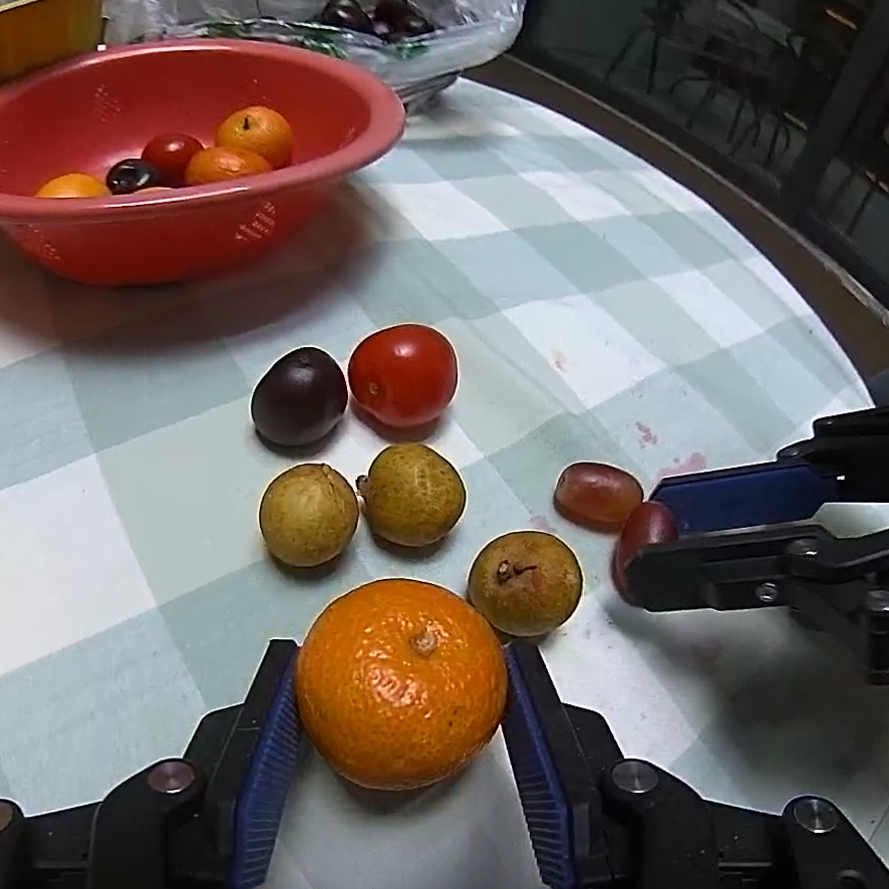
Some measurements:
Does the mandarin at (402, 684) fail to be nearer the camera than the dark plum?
no
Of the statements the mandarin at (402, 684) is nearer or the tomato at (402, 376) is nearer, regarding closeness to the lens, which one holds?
the mandarin is nearer
